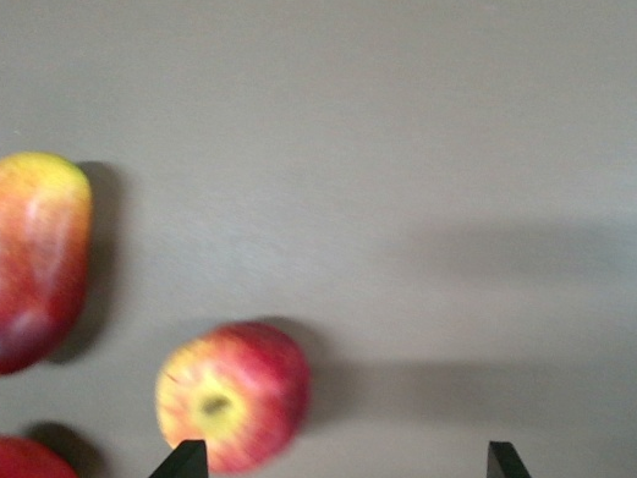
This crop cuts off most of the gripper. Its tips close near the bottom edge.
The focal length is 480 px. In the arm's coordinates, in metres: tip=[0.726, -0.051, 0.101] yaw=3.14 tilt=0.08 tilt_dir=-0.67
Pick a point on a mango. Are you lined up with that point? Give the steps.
Mango: pixel (27, 261)
Going straight down, the gripper lands at: (371, 391)
Gap right in the picture ≈ -0.161 m
Gap up in the picture ≈ 0.077 m
Picture right, in the arm's axes = (cos(yaw), sin(yaw)) = (cos(3.14), sin(3.14)) = (-1.000, 0.002)
Picture up, in the arm's axes = (-sin(yaw), cos(yaw)) = (-0.002, -1.000)
Move = gap right × picture right + gap up × picture up = -0.161 × (-1.000, 0.002) + 0.077 × (-0.002, -1.000) = (0.161, -0.077) m
Target = tip + move = (0.726, -0.051) + (0.161, -0.077) = (0.887, -0.128) m
Distance to move = √(0.161² + (-0.077)²) = 0.178 m
Lined up (within 0.02 m)? 0.178 ≥ 0.02, so no
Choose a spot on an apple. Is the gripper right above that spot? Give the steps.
Apple: pixel (234, 396)
Going straight down, the gripper lands at: (371, 391)
Gap right in the picture ≈ -0.056 m
Gap up in the picture ≈ 0.014 m
Picture right, in the arm's axes = (cos(yaw), sin(yaw)) = (cos(3.14), sin(3.14)) = (-1.000, 0.002)
Picture up, in the arm's axes = (-sin(yaw), cos(yaw)) = (-0.002, -1.000)
Move = gap right × picture right + gap up × picture up = -0.056 × (-1.000, 0.002) + 0.014 × (-0.002, -1.000) = (0.056, -0.014) m
Target = tip + move = (0.726, -0.051) + (0.056, -0.014) = (0.782, -0.065) m
Distance to move = √(0.056² + (-0.014)²) = 0.058 m
Lined up (within 0.02 m)? 0.058 ≥ 0.02, so no
